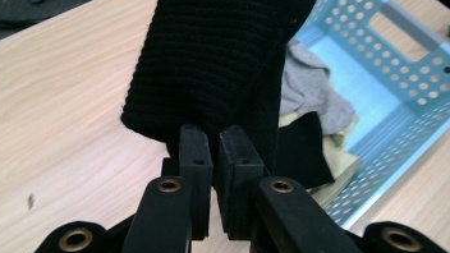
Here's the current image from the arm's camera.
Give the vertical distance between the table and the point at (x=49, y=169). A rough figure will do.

About 0 centimeters.

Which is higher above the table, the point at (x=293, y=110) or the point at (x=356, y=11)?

The point at (x=356, y=11).

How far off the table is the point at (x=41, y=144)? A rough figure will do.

About 0 centimeters.

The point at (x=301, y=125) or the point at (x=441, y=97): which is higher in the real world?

The point at (x=441, y=97).

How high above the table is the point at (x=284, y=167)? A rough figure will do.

About 2 centimeters.

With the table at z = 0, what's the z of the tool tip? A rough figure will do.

About 21 centimeters.

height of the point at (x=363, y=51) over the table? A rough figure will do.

About 2 centimeters.

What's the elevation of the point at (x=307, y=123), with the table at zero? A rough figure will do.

About 3 centimeters.

